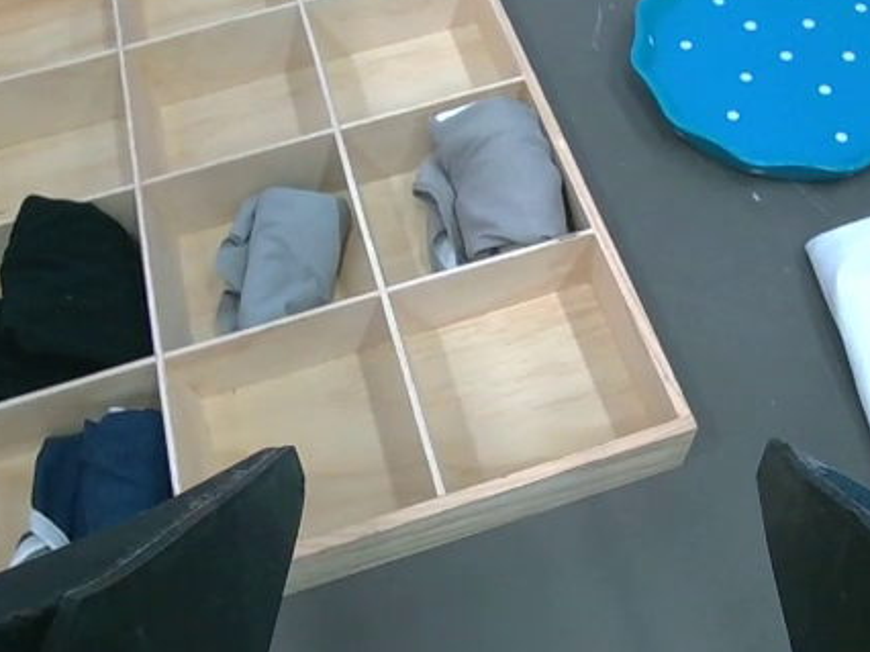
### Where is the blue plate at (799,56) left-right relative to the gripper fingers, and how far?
16.8 cm to the right.

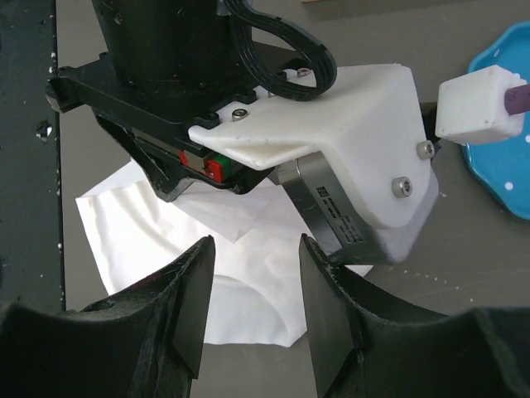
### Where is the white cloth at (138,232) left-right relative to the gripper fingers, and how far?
11.9 cm to the left.

